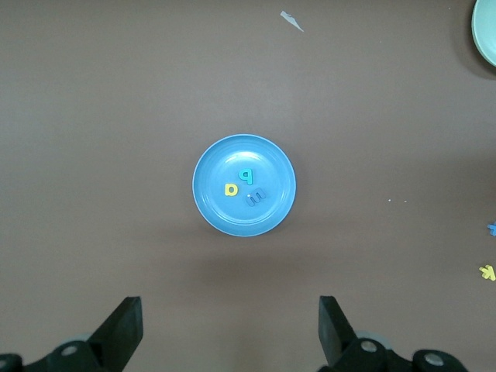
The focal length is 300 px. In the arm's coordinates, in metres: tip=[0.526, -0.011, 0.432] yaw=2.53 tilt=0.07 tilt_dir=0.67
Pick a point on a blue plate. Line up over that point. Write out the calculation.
Blue plate: at (243, 176)
Going straight down, the gripper lands at: (249, 187)
Error right in the picture ≈ -0.011 m
Error up in the picture ≈ 0.023 m
Picture right, in the arm's axes = (cos(yaw), sin(yaw)) = (cos(2.53), sin(2.53)) = (-0.819, 0.574)
Picture up, in the arm's axes = (-sin(yaw), cos(yaw)) = (-0.574, -0.819)
Move = error right · picture right + error up · picture up = -0.011 · (-0.819, 0.574) + 0.023 · (-0.574, -0.819) = (-0.004, -0.025) m
New position = tip + move = (0.526, -0.011) + (-0.004, -0.025) = (0.522, -0.036) m
Length of the move = √((-0.004)² + (-0.025)²) = 0.025 m
Lined up before moving (within 0.02 m)? 0.025 ≥ 0.02, so no
